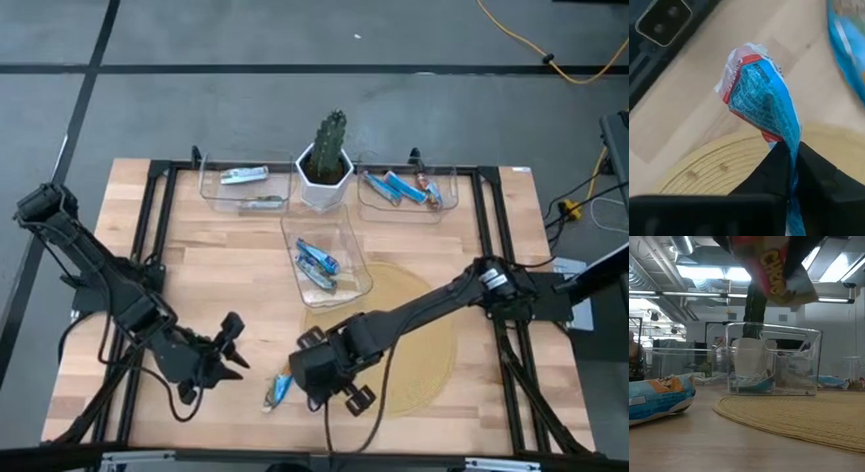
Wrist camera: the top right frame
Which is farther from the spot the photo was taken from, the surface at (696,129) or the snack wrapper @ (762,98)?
the surface at (696,129)

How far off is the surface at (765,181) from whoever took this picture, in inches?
2.5 inches

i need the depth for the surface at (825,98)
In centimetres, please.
19.2 centimetres

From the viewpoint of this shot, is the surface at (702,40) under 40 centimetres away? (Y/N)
Y

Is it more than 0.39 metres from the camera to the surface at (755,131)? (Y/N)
N

